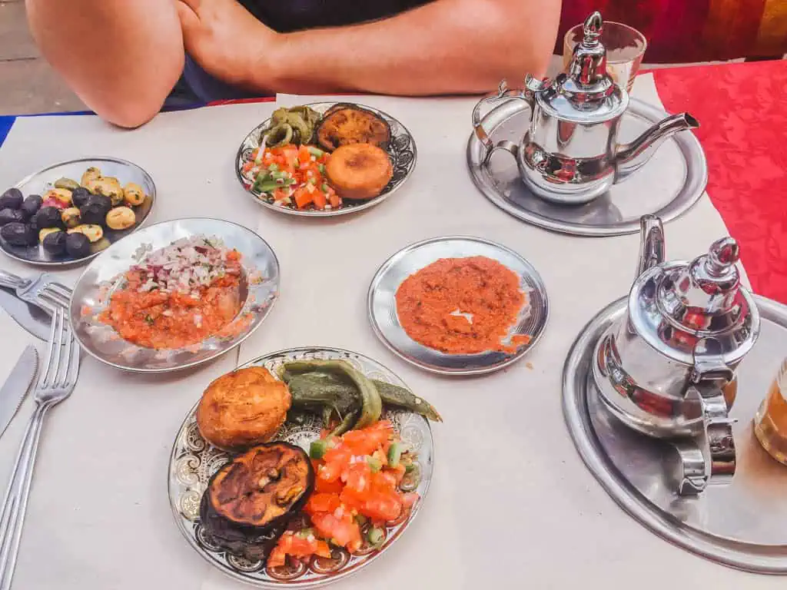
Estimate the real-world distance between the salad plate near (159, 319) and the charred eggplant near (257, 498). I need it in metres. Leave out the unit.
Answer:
0.235
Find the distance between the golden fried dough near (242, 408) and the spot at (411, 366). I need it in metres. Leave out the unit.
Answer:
0.150
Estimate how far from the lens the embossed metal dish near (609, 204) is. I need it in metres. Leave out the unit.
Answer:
0.834
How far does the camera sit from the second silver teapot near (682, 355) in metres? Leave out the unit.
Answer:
0.569
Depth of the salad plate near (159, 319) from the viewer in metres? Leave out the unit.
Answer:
0.763
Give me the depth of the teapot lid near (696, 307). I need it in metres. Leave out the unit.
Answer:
0.559
